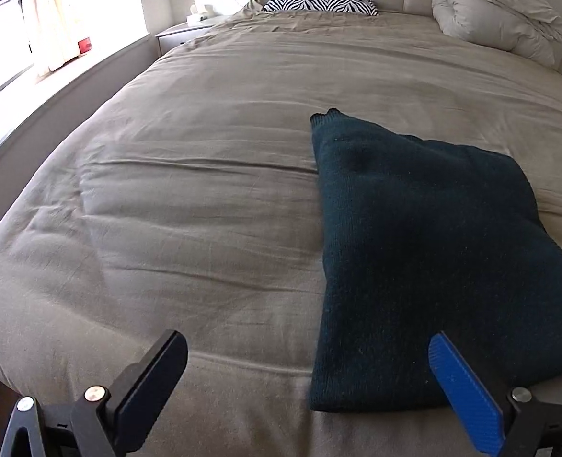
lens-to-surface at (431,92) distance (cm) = 49.1
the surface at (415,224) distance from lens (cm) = 20.6
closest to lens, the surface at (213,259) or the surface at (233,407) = surface at (233,407)
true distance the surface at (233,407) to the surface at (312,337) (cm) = 7.7
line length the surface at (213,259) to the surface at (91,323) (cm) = 13.1
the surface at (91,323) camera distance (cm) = 21.1
